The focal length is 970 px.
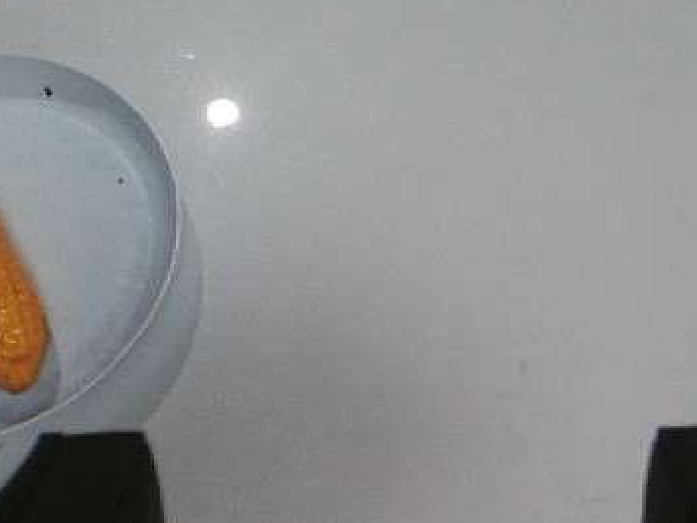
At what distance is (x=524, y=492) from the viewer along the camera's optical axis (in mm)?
399

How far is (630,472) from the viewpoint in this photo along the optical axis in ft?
1.314

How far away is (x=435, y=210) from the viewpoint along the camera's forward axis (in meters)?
0.446

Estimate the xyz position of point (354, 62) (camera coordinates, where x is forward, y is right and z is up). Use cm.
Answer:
(47.8, 0.3, 9.8)

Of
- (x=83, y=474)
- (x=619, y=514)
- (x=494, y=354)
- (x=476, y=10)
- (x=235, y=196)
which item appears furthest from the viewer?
(x=476, y=10)

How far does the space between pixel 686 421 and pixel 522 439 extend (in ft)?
0.227

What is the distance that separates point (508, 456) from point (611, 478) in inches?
1.68

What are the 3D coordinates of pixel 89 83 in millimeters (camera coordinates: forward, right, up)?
(459, -121, 83)

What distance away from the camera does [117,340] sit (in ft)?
1.402

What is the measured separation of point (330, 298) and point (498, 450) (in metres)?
0.098

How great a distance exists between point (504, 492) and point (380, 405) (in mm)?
62

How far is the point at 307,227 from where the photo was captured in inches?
17.55

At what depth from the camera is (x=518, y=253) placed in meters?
0.437

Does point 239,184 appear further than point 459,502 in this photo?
Yes

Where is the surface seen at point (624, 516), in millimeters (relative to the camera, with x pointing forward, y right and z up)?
(394, 112, -103)

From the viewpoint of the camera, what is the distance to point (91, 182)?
45.7 centimetres

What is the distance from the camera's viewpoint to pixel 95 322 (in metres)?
0.431

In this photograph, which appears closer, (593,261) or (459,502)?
(459,502)

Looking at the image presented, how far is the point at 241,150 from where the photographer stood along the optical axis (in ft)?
1.515

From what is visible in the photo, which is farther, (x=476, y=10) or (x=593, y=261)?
(x=476, y=10)

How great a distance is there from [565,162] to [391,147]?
8.2 centimetres

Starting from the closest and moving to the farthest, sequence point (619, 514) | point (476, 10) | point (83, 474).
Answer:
point (83, 474), point (619, 514), point (476, 10)

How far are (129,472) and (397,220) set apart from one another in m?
0.348
